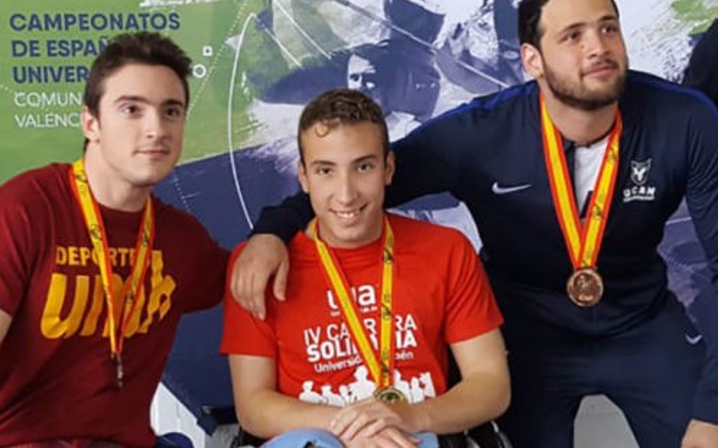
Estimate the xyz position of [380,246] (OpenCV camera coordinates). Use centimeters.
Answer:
(4, 5, 246)

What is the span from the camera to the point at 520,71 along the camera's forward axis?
13.0ft

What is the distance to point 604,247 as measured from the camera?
2586mm

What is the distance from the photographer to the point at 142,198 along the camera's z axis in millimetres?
2183

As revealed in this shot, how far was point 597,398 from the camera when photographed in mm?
3456

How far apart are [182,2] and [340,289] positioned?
151cm

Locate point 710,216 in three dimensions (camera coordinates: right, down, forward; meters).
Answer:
(0.72, -0.02, 2.55)

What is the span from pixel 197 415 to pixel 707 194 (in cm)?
158

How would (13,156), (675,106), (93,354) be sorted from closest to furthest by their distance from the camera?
(93,354) < (675,106) < (13,156)

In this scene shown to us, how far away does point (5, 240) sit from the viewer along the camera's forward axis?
203 centimetres

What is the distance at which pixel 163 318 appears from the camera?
7.32 feet

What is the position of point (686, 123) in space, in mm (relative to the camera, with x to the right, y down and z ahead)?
(670, -205, 2533)

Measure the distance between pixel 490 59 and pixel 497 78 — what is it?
0.06 m

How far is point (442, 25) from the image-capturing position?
3.88 meters

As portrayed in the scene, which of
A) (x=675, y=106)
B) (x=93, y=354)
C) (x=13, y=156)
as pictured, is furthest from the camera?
(x=13, y=156)

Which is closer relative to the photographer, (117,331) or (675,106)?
(117,331)

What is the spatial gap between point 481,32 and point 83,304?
7.08 ft

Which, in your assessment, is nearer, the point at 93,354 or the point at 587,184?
the point at 93,354

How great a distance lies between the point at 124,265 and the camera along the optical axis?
7.07 ft

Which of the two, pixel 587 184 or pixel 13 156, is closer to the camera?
pixel 587 184

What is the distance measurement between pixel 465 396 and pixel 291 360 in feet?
1.14

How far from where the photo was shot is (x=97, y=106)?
84.8 inches

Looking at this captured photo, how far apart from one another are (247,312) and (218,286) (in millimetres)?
77
